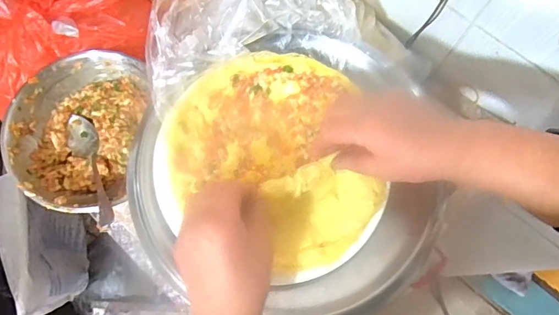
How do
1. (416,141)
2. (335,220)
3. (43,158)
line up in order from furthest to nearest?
(43,158) > (335,220) > (416,141)

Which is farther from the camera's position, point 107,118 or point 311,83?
point 107,118

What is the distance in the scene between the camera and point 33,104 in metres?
0.485

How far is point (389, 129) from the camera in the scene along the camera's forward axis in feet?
1.098

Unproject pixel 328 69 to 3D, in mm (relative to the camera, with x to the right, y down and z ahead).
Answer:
(53, -95, 439)

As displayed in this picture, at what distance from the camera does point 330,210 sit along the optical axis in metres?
0.402

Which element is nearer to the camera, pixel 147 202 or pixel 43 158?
pixel 147 202

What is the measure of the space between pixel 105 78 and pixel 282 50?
236 mm

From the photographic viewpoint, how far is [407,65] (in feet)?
1.750

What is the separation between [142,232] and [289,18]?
0.260 m

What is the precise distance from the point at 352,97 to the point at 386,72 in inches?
4.71

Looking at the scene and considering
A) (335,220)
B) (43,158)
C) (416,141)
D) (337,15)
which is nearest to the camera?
(416,141)

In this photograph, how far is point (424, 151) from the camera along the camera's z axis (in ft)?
1.078

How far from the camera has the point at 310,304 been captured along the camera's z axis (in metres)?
0.391

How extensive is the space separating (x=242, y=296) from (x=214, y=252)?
38 mm

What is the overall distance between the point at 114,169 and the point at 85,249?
1.830 ft

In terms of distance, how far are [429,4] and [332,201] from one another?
283 mm

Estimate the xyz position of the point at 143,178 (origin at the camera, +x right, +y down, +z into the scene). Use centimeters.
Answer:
(-13.6, 2.1, 40.7)

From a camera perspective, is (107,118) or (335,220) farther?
(107,118)

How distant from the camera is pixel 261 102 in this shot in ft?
1.406

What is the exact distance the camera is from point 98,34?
494 mm

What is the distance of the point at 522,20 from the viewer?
17.08 inches

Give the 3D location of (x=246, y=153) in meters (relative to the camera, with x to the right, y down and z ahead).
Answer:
(-0.033, -0.004, 0.416)
